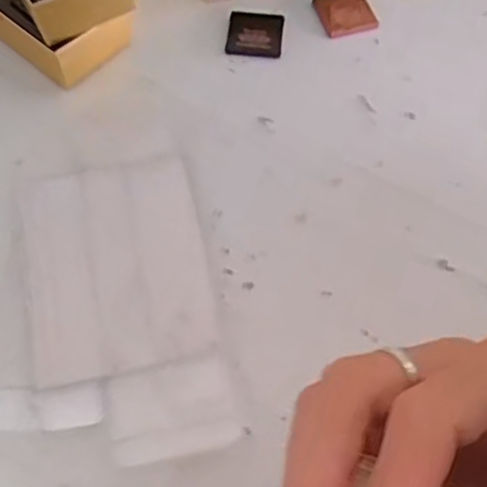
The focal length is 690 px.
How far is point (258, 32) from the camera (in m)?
0.420
